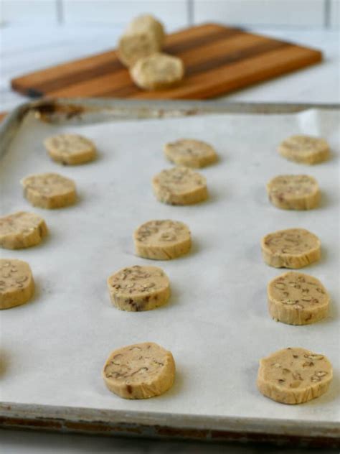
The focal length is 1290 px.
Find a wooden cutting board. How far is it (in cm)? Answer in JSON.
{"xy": [199, 56], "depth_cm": 127.8}
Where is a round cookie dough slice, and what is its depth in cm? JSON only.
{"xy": [294, 376], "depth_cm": 79.7}
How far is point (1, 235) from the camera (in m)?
0.94
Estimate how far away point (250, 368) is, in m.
0.82
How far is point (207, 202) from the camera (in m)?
1.00
